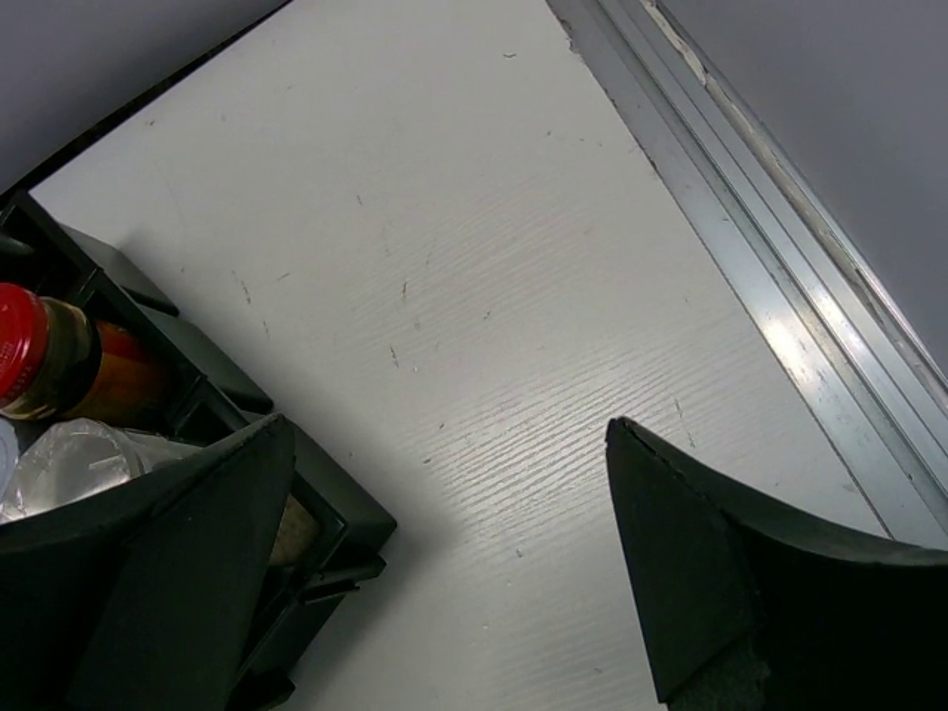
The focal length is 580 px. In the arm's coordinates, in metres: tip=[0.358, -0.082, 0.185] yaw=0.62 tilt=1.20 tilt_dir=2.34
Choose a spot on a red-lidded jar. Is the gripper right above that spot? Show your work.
Red-lidded jar: at (33, 348)
Going straight down, the gripper lands at: (579, 482)
Gap right in the image ≈ -0.221 m
Gap up in the image ≈ 0.053 m
Image right, in the arm's axes = (cos(yaw), sin(yaw)) = (cos(0.62), sin(0.62)) = (0.814, 0.581)
Image up, in the arm's axes = (-sin(yaw), cos(yaw)) = (-0.581, 0.814)
Move = gap right * image right + gap up * image up = -0.221 * (0.814, 0.581) + 0.053 * (-0.581, 0.814) = (-0.211, -0.085) m
Target = tip + move = (0.358, -0.082) + (-0.211, -0.085) = (0.147, -0.167) m
Length of the move = sqrt((-0.211)^2 + (-0.085)^2) = 0.227 m
Lined up (within 0.02 m)? 0.227 >= 0.02, so no
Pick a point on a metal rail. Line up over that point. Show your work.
Metal rail: at (772, 224)
Going straight down, the gripper lands at: (579, 482)
Gap right in the image ≈ 0.112 m
Gap up in the image ≈ 0.141 m
Image right, in the arm's axes = (cos(yaw), sin(yaw)) = (cos(0.62), sin(0.62)) = (0.814, 0.581)
Image up, in the arm's axes = (-sin(yaw), cos(yaw)) = (-0.581, 0.814)
Move = gap right * image right + gap up * image up = 0.112 * (0.814, 0.581) + 0.141 * (-0.581, 0.814) = (0.009, 0.180) m
Target = tip + move = (0.358, -0.082) + (0.009, 0.180) = (0.367, 0.098) m
Length of the move = sqrt(0.009^2 + 0.180^2) = 0.180 m
Lined up to begin with (within 0.02 m)? 0.180 >= 0.02, so no
